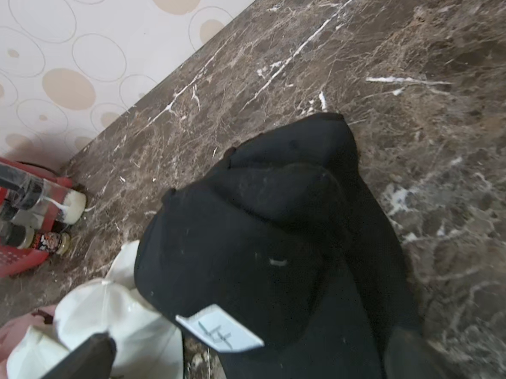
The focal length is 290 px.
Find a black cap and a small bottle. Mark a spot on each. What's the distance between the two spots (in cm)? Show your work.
Black cap: pixel (246, 242), depth ≈ 17.3 cm
Small bottle: pixel (20, 236), depth ≈ 51.7 cm
Gap across the image ≈ 41.7 cm
Depth gap = 51.7 - 17.3 = 34.4 cm
Distance = sqrt(gap across the image^2 + depth gap^2) = sqrt(41.7^2 + 34.4^2) = 54.1 cm
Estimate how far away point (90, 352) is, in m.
0.08
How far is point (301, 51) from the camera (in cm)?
40.9
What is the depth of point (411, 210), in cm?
25.3
